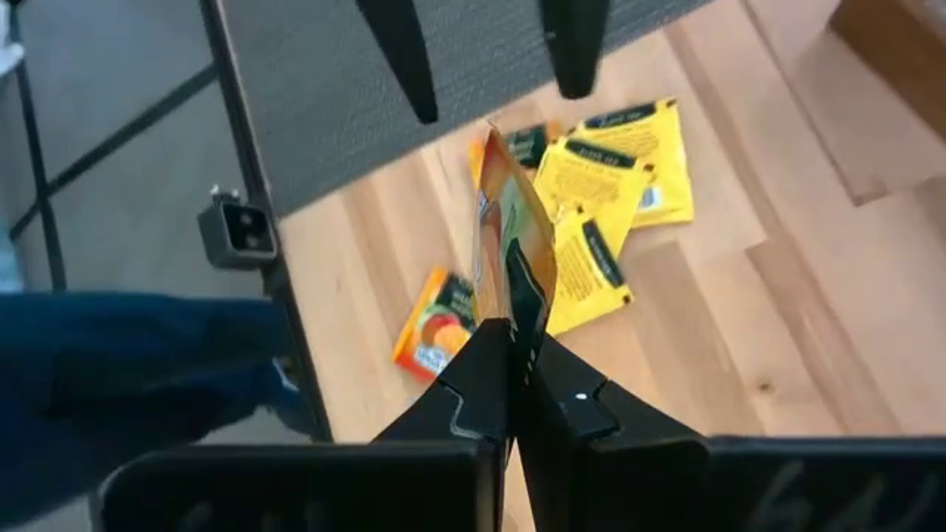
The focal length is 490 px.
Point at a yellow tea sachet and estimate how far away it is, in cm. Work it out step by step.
Location: (593, 178)
Endpoints: (540, 167), (636, 210)
Apparent size = √((636 − 540)² + (210 − 167)²) = 105 px
Actual size ≈ 6.5 cm
Depth = focal length × actual size ÷ apparent size = 490 × 6.5 ÷ 105 = 30.3 cm
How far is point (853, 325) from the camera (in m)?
0.251
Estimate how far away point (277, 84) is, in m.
0.408
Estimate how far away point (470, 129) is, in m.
0.340
